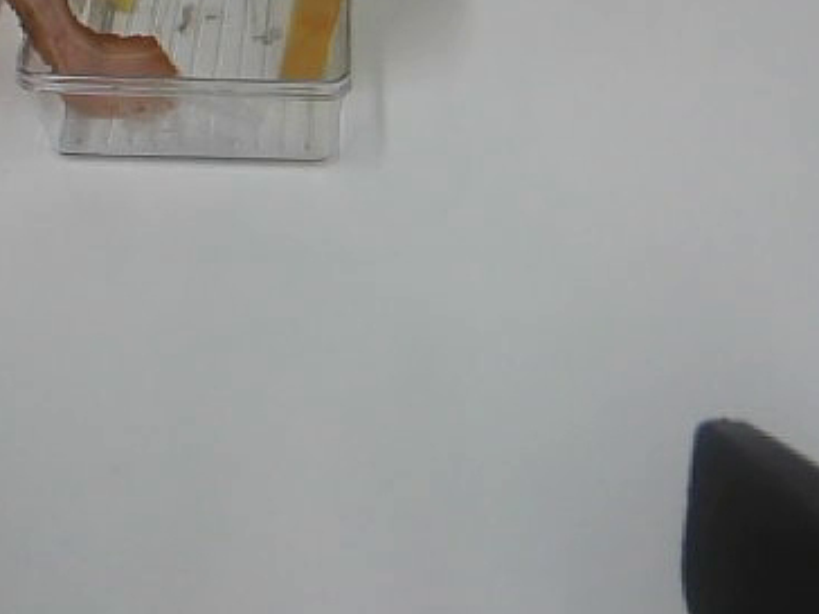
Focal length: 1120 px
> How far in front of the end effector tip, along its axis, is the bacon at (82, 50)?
Measured along the approach axis, the fingertips are short of the bacon at (82, 50) by 355 mm.
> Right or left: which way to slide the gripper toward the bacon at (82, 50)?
Aligning the TCP with the bacon at (82, 50) requires a shift to the left.
